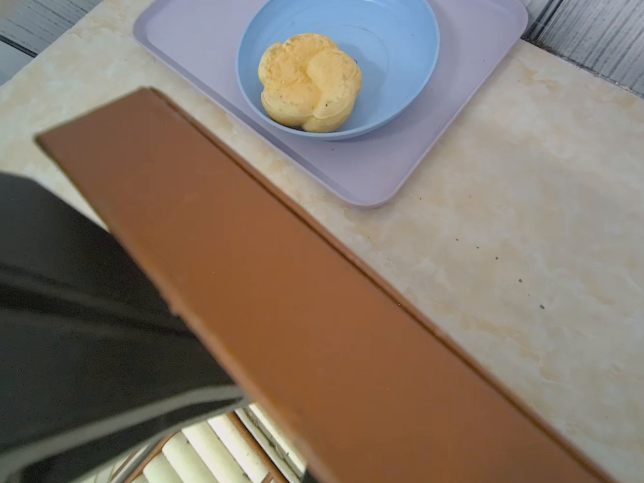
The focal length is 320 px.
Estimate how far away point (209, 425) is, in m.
0.191
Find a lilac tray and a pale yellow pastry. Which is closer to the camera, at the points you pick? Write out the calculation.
Lilac tray: at (193, 24), depth ≈ 38.2 cm
Pale yellow pastry: at (309, 76), depth ≈ 29.5 cm
Compare the depths: 29.5 < 38.2
Closer to the camera: pale yellow pastry
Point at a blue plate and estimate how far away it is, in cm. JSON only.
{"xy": [360, 7], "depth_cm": 34.4}
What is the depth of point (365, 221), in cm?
28.3
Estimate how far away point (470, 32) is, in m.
0.325
